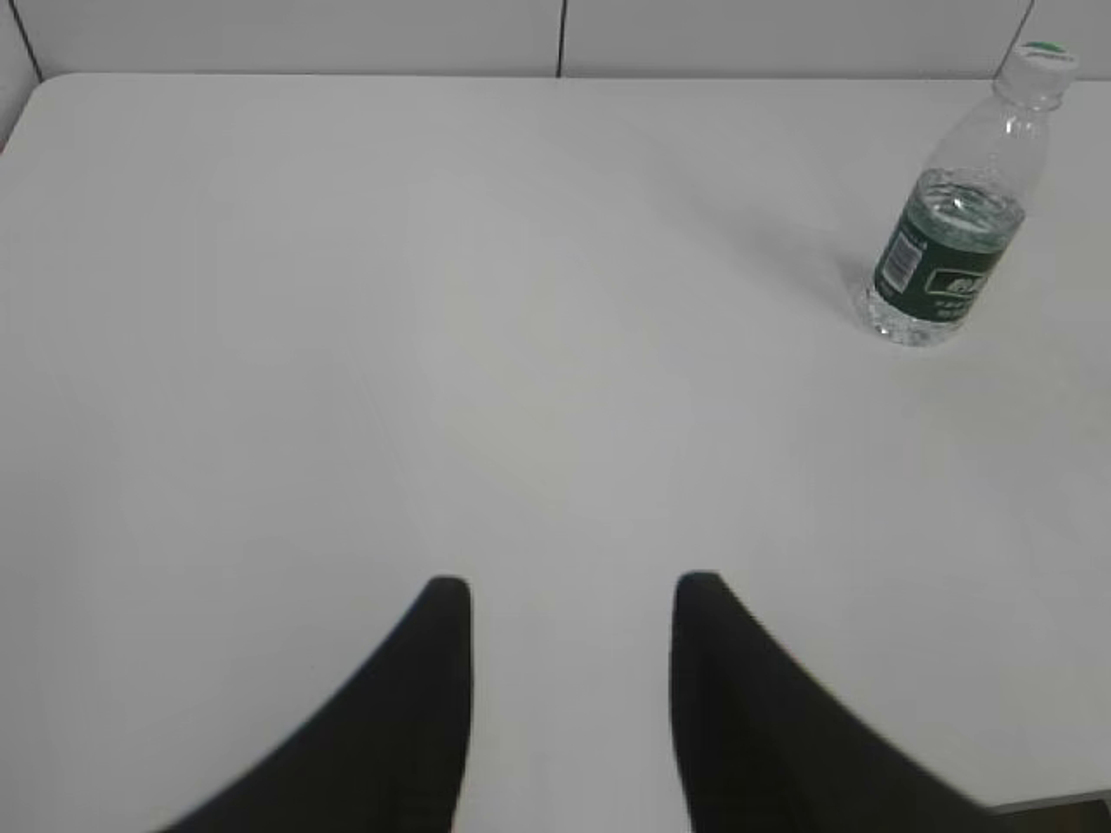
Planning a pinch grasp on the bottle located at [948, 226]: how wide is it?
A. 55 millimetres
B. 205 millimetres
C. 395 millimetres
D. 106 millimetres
A
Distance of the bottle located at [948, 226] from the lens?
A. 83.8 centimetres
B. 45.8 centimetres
B
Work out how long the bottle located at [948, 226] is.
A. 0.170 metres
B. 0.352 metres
A
